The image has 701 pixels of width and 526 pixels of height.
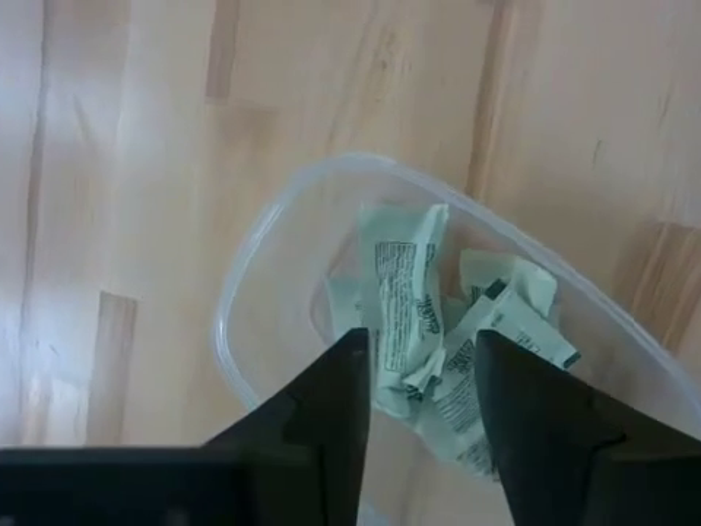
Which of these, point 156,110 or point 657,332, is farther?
point 156,110

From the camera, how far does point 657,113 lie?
5.89 inches

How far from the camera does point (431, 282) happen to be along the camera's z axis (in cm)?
14.9

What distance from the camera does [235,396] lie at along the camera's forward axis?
214mm

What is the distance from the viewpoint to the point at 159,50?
21.2 cm

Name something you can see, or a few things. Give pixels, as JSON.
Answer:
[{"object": "clear tub", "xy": [256, 266]}]

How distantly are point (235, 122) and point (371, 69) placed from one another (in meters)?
0.062

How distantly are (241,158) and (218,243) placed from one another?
0.038m

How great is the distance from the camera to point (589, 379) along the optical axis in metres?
0.163

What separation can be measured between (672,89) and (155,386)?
24.2cm

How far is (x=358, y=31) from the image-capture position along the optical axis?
0.596 ft

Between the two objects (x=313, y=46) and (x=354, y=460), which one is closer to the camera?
(x=354, y=460)

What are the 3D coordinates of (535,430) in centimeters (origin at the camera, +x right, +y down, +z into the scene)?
(2.9, 2.6, 7.2)

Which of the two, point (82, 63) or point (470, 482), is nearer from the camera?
point (470, 482)

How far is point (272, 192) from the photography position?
0.199 m

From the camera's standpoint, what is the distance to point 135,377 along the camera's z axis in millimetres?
232

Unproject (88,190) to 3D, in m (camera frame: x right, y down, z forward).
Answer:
(-0.124, -0.034, 0.231)

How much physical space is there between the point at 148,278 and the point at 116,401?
2.57 inches
